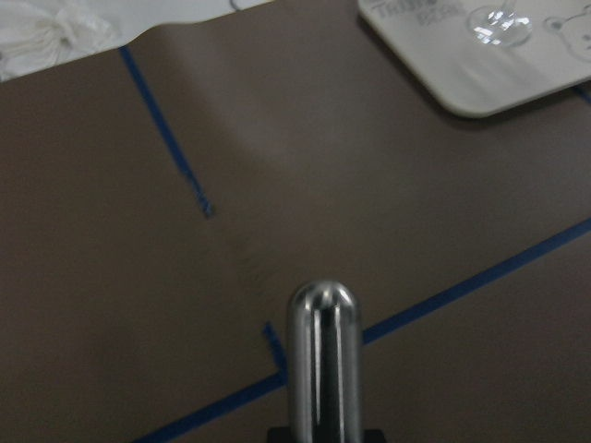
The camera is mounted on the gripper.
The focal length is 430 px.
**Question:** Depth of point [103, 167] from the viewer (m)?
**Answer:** 0.38

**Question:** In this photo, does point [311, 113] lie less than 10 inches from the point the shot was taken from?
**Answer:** nope

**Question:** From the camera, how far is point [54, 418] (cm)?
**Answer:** 28

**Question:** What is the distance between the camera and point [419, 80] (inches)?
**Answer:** 17

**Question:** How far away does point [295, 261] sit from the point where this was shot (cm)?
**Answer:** 33

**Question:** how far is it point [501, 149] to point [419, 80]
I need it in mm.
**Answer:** 106

